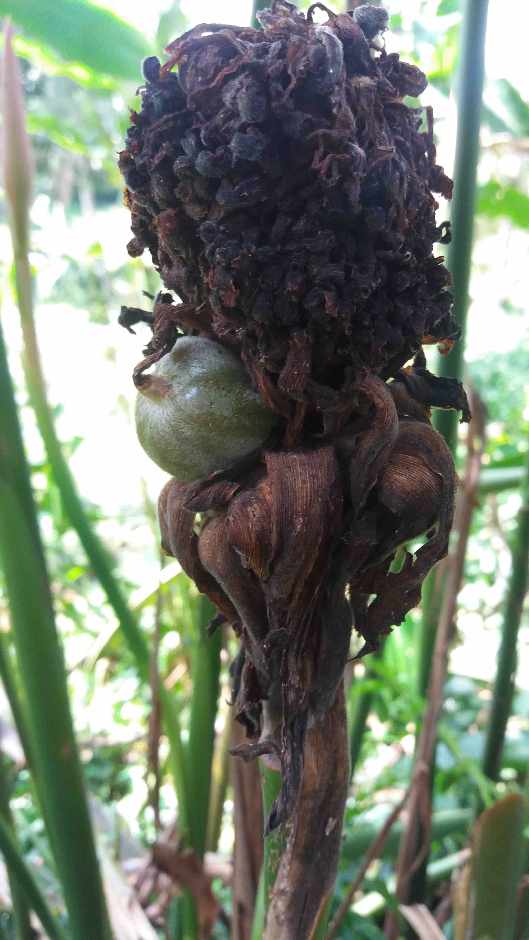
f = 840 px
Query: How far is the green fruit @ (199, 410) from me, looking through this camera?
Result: 15.9 cm.
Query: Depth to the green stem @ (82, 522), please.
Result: 25.4 cm.
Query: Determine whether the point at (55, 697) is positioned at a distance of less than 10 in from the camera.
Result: Yes.
